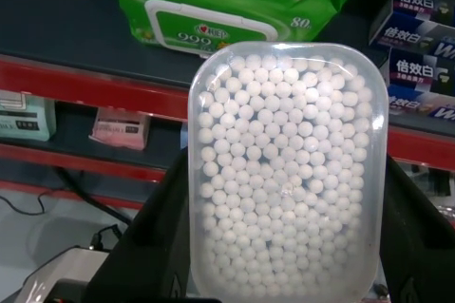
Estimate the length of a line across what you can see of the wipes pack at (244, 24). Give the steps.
Actual size: about 18.6 cm
Edge pixels: (130, 24), (325, 24)
Size in the image = 325 - 130 = 195 px
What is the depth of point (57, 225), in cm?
126.5
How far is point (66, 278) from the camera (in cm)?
93.0
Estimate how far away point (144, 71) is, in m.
0.332
